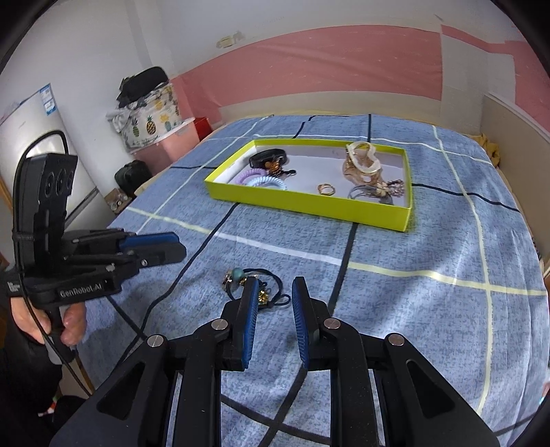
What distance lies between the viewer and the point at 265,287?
191 mm

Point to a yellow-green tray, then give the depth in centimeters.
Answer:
(309, 206), 23.8 centimeters

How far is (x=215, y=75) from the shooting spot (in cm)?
136.0

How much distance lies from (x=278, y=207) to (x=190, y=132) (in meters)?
1.487

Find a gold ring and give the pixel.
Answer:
[326, 189]

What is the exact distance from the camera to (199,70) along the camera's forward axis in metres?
1.365

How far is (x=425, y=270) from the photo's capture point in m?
0.159

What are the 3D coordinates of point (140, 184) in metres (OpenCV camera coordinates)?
(-0.999, -0.349, 1.331)

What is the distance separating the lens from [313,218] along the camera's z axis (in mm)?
245

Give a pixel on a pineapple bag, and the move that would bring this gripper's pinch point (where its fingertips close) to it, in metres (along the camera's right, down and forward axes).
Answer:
[151, 117], offset (-0.825, -0.805, 0.974)

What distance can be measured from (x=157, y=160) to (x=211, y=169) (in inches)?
49.17

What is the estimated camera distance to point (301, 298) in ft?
0.320

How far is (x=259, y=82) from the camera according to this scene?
4.236ft

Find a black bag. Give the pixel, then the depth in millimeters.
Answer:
(132,174), 1271 millimeters

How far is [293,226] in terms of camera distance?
243mm

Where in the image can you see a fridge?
(31, 138)

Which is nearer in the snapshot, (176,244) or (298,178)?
(176,244)

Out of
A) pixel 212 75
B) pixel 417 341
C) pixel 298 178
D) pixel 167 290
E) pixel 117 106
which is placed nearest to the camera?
pixel 417 341

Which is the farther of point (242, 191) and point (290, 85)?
point (290, 85)

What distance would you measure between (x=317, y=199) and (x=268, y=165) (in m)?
0.119

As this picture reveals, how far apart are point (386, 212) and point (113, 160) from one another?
1903 mm

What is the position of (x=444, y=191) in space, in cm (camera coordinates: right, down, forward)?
(24.7, -5.8, 22.8)
